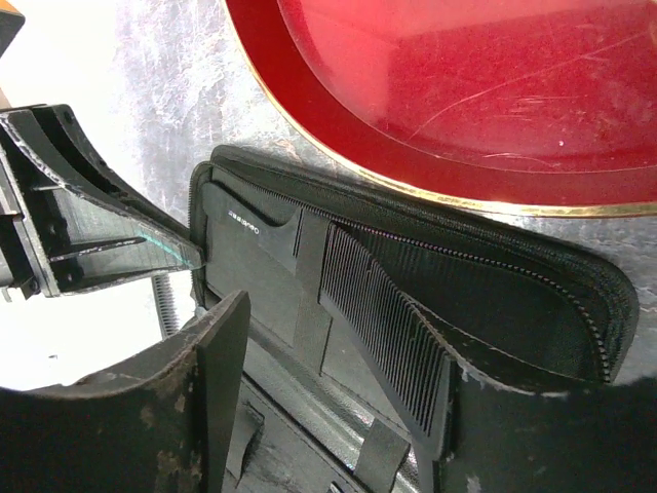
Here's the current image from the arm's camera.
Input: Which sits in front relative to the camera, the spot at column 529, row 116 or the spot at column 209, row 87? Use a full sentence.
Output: Between the spot at column 529, row 116 and the spot at column 209, row 87, the lens is nearest to the spot at column 529, row 116.
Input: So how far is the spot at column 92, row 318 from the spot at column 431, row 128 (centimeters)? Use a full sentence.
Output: A straight line from the spot at column 92, row 318 to the spot at column 431, row 128 would be 49.5cm long.
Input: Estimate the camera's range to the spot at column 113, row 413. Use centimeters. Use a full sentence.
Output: The z-distance from the camera to the spot at column 113, row 413 is 5.3cm.
